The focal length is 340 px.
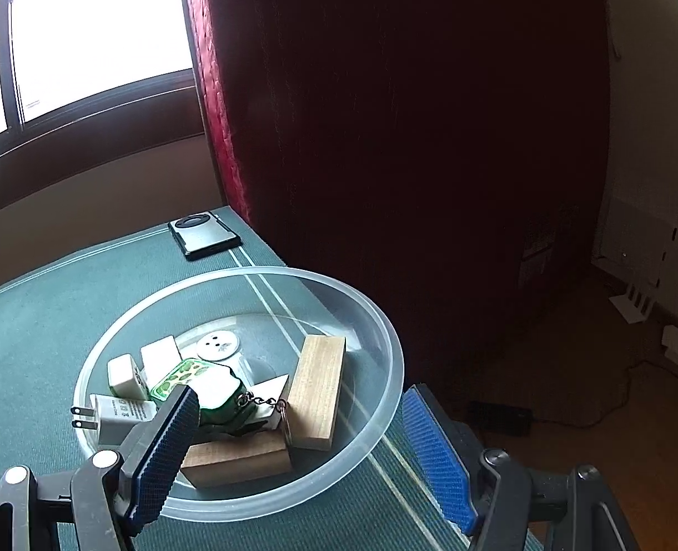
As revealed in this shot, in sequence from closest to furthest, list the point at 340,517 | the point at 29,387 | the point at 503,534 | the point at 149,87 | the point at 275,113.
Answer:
the point at 503,534 → the point at 340,517 → the point at 29,387 → the point at 275,113 → the point at 149,87

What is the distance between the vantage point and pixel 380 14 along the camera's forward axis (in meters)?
0.461

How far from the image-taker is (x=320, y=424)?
184 millimetres

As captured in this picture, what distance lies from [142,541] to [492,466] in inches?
7.14

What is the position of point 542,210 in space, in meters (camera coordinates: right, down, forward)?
(0.655, -0.215, 0.944)

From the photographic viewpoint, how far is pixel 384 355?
8.52 inches

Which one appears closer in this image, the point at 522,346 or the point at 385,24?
the point at 385,24

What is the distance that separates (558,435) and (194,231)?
111.2 centimetres

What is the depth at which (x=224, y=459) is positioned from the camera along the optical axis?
0.493 feet

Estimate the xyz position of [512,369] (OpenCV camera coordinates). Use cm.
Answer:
(61.7, 31.6, 106.0)

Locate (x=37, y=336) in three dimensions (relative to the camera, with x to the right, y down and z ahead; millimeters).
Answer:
(-335, 63, 268)

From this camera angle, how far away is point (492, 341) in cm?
105.0

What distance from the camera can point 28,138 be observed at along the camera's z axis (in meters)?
0.481

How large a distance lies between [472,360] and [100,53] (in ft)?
4.482

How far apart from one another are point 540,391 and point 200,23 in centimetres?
132.4

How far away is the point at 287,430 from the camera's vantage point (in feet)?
0.567

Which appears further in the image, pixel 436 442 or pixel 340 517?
pixel 340 517

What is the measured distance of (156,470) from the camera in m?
0.067

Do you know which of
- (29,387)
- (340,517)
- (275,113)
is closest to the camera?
(340,517)

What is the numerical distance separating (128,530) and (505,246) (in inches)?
38.83

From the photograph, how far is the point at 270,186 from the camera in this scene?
1.635 ft

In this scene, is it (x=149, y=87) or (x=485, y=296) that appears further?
(x=485, y=296)

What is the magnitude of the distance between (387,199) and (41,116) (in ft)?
2.689
